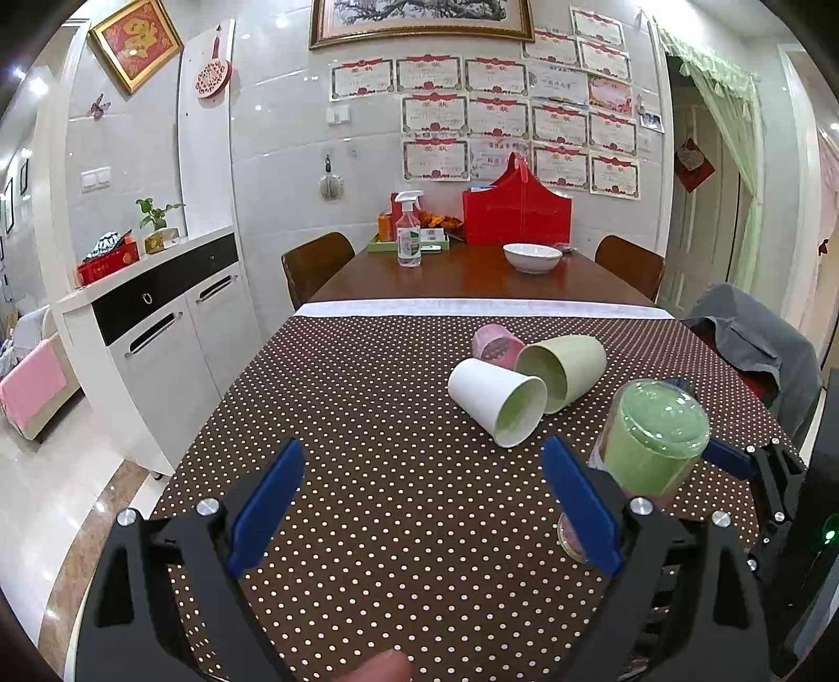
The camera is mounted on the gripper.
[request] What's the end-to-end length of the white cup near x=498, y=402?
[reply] 10.5 cm
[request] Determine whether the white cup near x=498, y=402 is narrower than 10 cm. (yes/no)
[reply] yes
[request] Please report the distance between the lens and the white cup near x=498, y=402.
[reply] 27.8 cm
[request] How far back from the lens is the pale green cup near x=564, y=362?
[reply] 30.6 cm
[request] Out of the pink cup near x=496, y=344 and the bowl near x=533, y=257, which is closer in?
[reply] the pink cup
